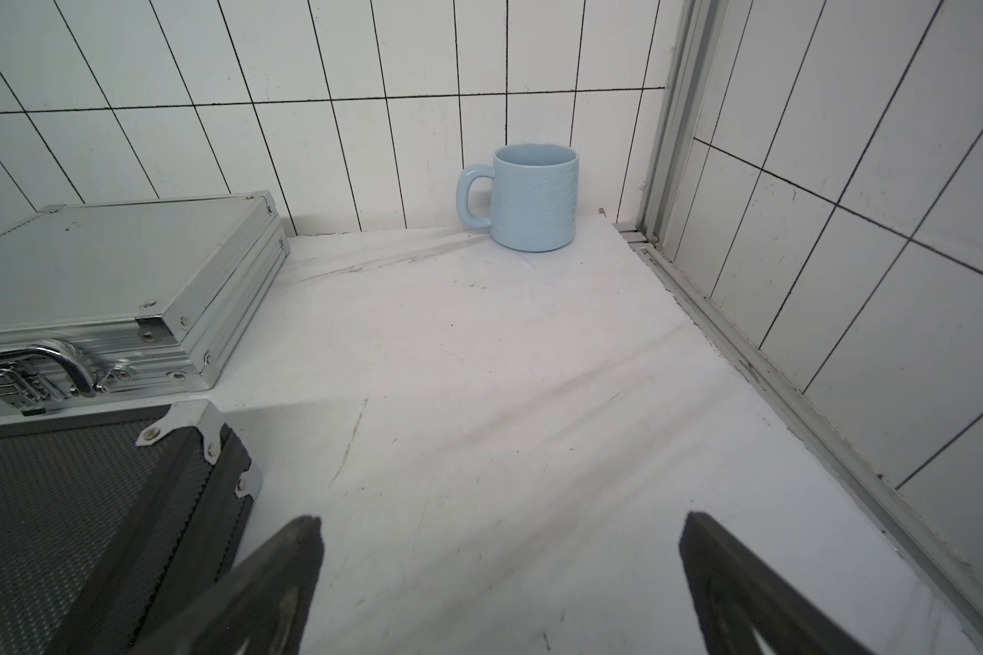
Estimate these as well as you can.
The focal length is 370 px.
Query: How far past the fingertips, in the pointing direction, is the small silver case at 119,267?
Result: ~0.192 meters
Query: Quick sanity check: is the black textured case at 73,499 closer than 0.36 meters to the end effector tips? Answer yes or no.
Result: yes
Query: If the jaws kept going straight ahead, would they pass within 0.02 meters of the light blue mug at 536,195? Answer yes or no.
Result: no
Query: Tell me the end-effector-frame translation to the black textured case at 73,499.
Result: left by 0.160 meters, down by 0.027 meters, forward by 0.031 meters
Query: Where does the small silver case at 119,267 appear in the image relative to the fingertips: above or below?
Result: above
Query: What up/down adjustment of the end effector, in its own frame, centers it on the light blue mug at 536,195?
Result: up by 0.033 meters
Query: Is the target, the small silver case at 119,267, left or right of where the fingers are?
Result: left
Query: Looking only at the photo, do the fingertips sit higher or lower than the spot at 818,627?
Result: higher
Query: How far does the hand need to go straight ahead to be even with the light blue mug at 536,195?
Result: ~0.329 meters
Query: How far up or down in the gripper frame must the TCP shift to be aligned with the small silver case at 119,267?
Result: up by 0.005 meters
